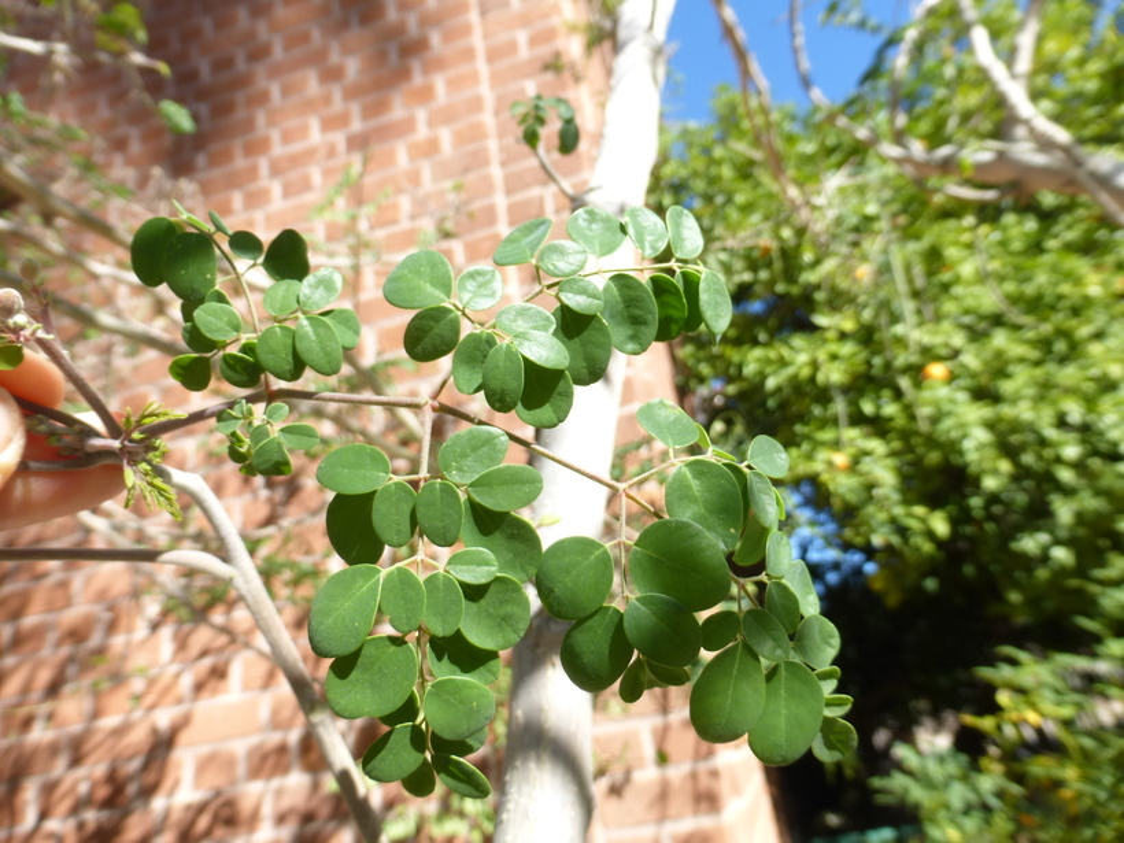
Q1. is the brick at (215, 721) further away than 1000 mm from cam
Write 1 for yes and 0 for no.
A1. 1

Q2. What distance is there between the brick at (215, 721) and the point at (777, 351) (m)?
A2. 1.664 m

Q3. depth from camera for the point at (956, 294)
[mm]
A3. 2255 mm

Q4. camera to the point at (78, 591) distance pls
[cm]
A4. 192.5 cm

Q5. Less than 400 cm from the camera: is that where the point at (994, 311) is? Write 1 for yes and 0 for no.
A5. 1

